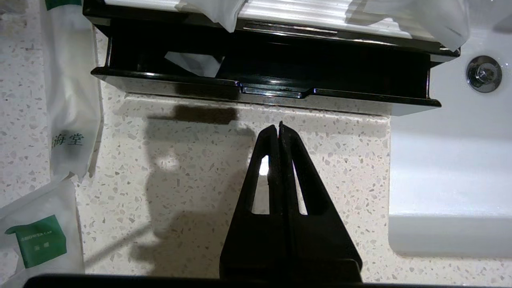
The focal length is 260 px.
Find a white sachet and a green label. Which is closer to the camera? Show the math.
White sachet: pixel (196, 64), depth ≈ 19.2 cm
Green label: pixel (38, 240), depth ≈ 16.0 cm
Comparison: 16.0 < 19.2
Closer: green label
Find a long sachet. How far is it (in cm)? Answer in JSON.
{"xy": [70, 92], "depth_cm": 18.6}
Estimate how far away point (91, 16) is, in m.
0.138
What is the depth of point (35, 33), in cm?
19.8
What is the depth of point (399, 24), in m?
0.149
